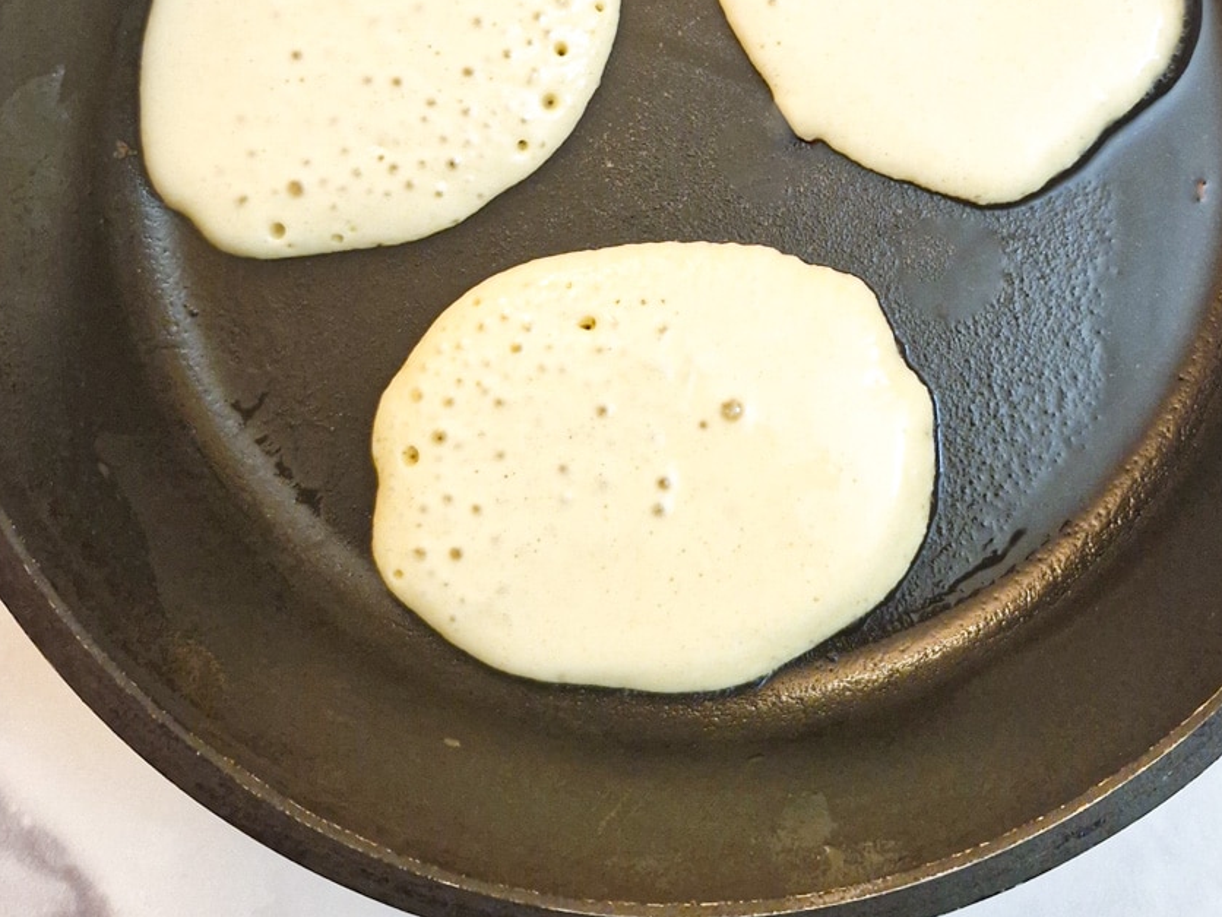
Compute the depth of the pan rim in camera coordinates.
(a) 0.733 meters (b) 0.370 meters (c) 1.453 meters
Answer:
b
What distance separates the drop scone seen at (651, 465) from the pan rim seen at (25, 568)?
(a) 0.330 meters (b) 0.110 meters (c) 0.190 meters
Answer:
b
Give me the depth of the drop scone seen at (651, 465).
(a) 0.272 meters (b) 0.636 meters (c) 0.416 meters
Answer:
c
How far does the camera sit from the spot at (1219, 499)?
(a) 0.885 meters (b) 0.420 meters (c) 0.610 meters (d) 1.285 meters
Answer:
b
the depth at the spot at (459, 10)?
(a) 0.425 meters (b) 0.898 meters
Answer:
a
